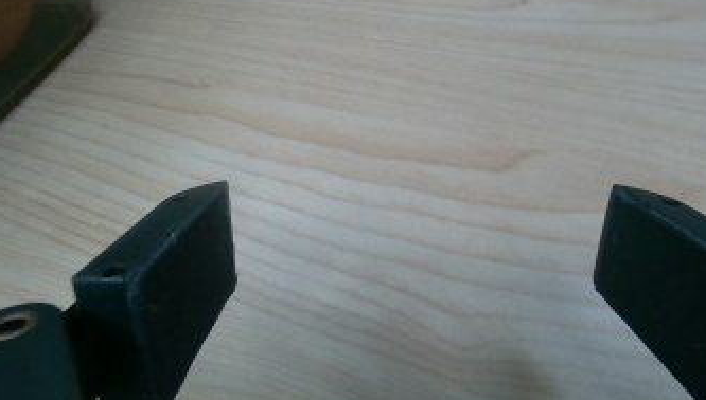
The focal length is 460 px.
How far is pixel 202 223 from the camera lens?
0.268 feet

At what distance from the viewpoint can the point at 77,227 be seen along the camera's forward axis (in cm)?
15.9

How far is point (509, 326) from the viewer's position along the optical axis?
0.12 meters

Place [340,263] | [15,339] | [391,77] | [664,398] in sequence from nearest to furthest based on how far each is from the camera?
[15,339]
[664,398]
[340,263]
[391,77]

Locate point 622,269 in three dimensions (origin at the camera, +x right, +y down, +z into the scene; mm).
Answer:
(52, 13, 87)

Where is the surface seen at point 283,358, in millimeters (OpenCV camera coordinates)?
(-19, 43, 125)

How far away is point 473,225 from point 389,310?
3.8 cm

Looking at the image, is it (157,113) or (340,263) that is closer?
(340,263)

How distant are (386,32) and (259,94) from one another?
65 millimetres

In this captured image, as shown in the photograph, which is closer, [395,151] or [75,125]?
[395,151]

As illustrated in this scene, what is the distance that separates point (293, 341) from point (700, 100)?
168 millimetres

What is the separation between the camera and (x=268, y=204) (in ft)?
0.51

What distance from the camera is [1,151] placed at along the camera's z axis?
185 mm

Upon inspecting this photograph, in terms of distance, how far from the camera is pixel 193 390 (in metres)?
0.12

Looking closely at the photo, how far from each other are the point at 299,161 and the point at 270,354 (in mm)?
69

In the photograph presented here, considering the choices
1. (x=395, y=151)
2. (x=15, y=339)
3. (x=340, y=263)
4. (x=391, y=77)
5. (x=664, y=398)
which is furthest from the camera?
(x=391, y=77)

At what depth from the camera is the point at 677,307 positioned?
0.07m

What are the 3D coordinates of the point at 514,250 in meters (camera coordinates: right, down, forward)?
(0.048, 0.015, 0.137)

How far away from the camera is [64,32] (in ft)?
0.72

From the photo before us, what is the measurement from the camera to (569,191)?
0.15 metres

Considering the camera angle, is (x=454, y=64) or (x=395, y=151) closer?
(x=395, y=151)

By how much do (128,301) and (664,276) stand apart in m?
0.08

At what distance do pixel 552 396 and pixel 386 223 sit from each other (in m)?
0.07
